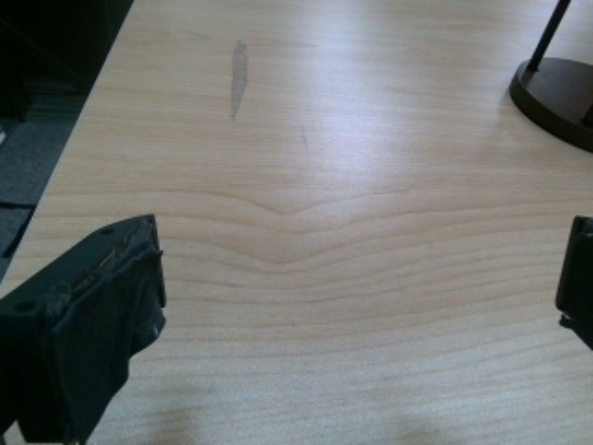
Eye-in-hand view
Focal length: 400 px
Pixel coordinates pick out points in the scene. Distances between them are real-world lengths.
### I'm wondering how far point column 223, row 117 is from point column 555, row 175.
17.3 centimeters.

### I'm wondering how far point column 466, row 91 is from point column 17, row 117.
153.6 centimeters.

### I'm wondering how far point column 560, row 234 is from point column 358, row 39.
19.7 centimeters.

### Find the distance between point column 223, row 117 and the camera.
20.3 centimeters.

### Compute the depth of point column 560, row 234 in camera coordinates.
17.0 centimeters.

